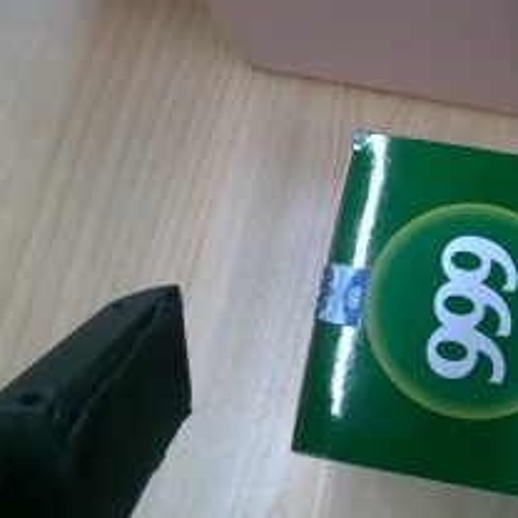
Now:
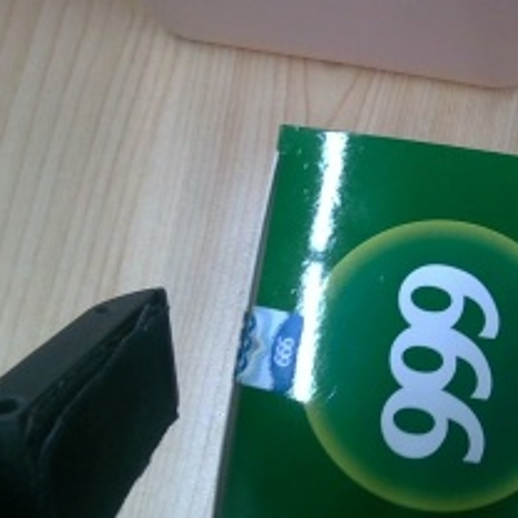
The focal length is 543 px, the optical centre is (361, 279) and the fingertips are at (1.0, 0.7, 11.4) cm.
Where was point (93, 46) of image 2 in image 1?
[184, 73]
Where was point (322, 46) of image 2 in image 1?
[374, 76]
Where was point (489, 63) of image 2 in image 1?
[514, 90]
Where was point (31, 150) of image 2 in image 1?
[129, 156]
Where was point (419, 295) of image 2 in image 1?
[457, 258]
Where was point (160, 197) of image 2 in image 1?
[234, 197]
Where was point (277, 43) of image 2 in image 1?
[338, 72]
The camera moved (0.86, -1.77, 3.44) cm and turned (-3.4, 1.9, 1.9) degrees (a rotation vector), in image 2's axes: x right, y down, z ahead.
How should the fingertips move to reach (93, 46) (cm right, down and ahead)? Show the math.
Match in image 1: (184, 73)
Lens distortion: small
Corrected for the turn = (184, 73) rotated by (3.4, -1.9, -1.9) degrees = (152, 39)
Shift in x = 152 - 93 = 59 px
Pixels from centre = 152 - 361 = -209 px
Depth = (focal length · move right - pixels from centre · move ahead) / shift = (543 · 0.86 - (-209) · 3.44) / 59 = (466.98 - (-718.96)) / 59 = 1185.94 / 59 = 20.1 cm
Right of the camera ≈ -10.1 cm
Down from the camera ≈ -8.8 cm
Offset = (right, down, depth) - fingertips = (-10.1, -8.8, 20.1) - (1.0, 0.7, 11.4) = (-11.1, -9.5, 8.7) cm
If I closed now, would that point be between the fingertips? no
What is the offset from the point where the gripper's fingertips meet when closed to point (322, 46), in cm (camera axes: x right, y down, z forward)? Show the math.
Match in image 1: (374, 76)
Lens distortion: small
Corrected for the turn = (374, 76) rotated by (3.4, -1.9, -1.9) degrees = (349, 38)
Shift in x = 349 - 322 = 27 px
Pixels from centre = 349 - 361 = -12 px
Depth = (focal length · move right - pixels from centre · move ahead) / shift = (543 · 0.86 - (-12) · 3.44) / 27 = (466.98 - (-41.28)) / 27 = 508.26 / 27 = 18.8 cm
Right of the camera = (x - centre x) · depth / focal length = (322 - 361) · 18.8 / 543 = -1.4 cm
Down from the camera = (y - centre y) · depth / focal length = (46 - 279) · 18.8 / 543 = -8.1 cm
Offset = (right, down, depth) - fingertips = (-1.4, -8.1, 18.8) - (1.0, 0.7, 11.4) = (-2.4, -8.8, 7.4) cm
If I closed now, would that point be between the fingertips? no
